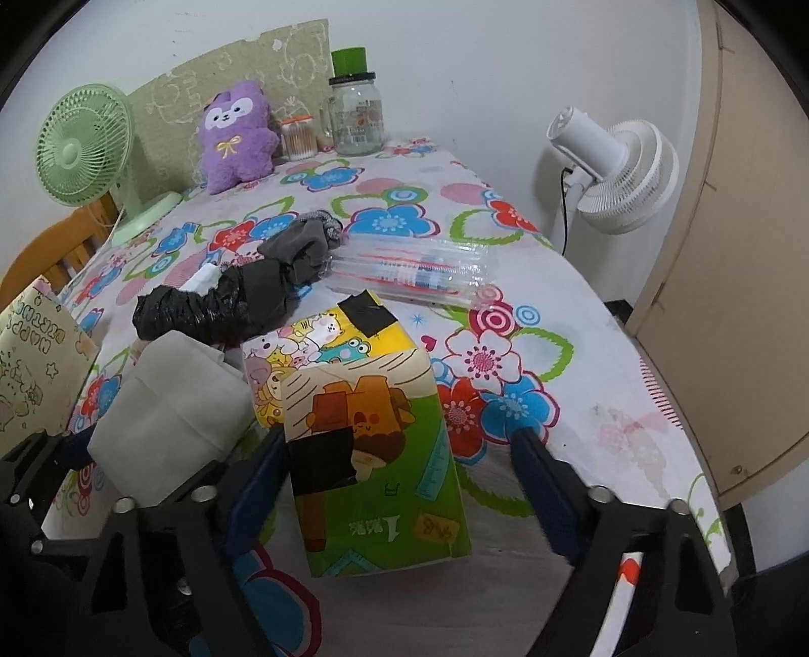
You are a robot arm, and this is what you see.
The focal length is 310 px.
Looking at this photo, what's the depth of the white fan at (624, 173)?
0.411 metres.
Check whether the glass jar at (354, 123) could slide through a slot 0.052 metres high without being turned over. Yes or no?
No.
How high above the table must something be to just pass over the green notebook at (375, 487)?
0.044 metres.
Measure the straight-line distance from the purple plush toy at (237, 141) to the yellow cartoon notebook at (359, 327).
0.459 metres.
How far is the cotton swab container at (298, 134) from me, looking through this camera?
0.423 metres.
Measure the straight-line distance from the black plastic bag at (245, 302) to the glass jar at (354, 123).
0.387 metres.
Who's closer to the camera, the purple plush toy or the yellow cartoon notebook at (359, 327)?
The yellow cartoon notebook.
